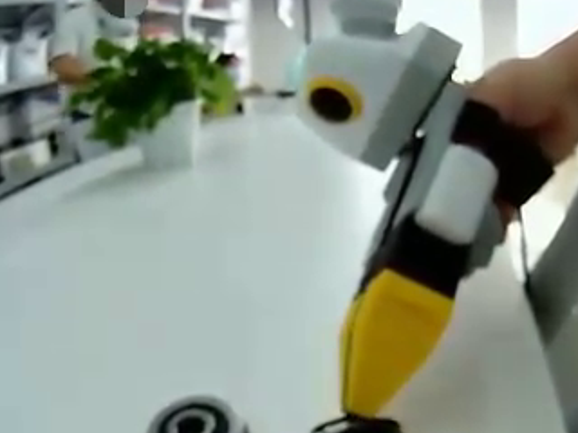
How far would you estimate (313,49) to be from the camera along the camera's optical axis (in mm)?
172

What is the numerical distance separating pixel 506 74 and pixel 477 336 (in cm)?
14.3

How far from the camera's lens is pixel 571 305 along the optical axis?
0.197 metres

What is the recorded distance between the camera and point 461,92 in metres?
0.139

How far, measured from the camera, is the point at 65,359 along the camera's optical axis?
211 millimetres

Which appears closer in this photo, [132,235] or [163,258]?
[163,258]

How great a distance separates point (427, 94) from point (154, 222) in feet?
1.216

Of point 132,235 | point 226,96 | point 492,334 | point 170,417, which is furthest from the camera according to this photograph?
point 226,96

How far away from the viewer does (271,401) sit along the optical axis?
0.544 ft

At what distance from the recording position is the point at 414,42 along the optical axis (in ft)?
0.505

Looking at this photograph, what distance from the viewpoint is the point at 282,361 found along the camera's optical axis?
0.631 feet

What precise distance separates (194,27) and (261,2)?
166.0 centimetres

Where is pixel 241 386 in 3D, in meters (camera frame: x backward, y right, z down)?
(-0.177, -0.026, 0.083)

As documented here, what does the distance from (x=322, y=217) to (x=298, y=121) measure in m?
0.979

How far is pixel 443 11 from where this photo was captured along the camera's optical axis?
426.6 cm

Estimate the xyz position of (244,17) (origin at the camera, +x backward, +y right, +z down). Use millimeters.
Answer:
(-4569, -661, -2624)

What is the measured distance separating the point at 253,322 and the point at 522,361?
15.8cm

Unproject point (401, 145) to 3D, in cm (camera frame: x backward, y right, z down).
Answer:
(-18.2, 5.4, -3.6)

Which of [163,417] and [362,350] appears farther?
[163,417]

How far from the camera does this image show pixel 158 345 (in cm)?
21.8

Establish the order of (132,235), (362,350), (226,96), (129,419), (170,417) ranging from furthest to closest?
(226,96) > (132,235) > (129,419) > (170,417) > (362,350)

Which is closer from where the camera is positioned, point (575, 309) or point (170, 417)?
point (170, 417)

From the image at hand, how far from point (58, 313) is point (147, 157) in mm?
596
